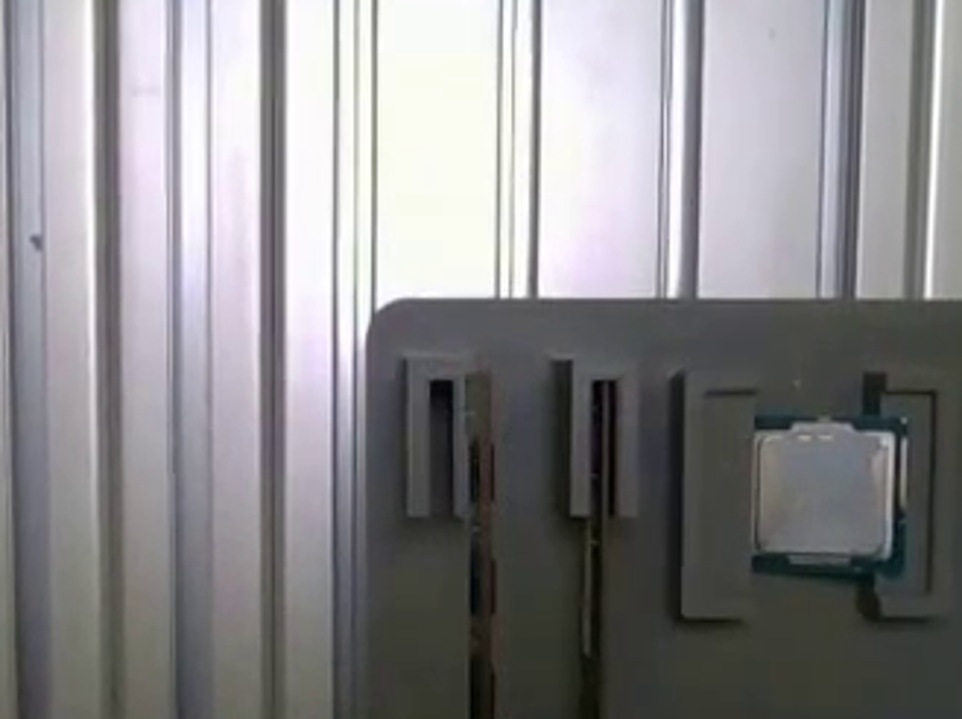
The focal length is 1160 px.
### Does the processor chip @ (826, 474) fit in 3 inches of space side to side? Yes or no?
yes

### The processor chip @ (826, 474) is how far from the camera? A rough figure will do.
about 27 centimeters

